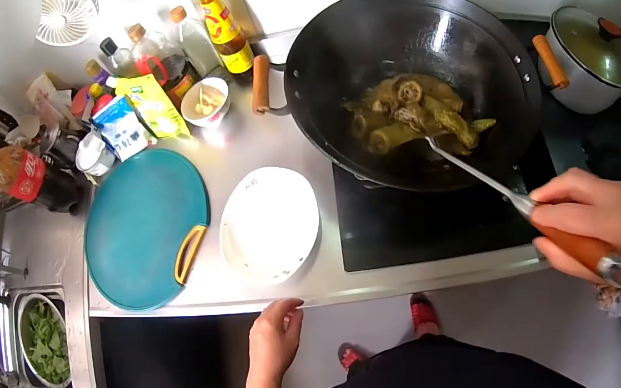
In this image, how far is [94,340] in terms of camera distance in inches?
25.28

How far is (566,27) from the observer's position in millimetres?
431

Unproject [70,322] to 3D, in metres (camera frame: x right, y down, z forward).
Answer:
(-0.606, 0.295, 0.644)

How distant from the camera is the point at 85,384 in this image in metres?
0.579

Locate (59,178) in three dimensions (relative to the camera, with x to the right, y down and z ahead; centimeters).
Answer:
(-63.6, -5.2, 68.6)

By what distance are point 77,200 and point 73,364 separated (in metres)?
0.422

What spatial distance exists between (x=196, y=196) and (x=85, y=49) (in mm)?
467

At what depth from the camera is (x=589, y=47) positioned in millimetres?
418

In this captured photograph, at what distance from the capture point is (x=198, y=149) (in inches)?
29.24

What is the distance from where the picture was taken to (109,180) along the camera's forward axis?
0.751 m

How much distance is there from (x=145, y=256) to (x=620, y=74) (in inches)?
41.02

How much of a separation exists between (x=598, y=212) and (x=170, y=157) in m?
0.781

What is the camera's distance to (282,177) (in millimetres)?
629

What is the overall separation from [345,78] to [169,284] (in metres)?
0.516

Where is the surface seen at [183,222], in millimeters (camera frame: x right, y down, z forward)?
(-260, 54, 662)

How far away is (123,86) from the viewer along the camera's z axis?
2.025 ft

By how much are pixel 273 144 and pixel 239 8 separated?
308mm

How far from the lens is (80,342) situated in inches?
24.35
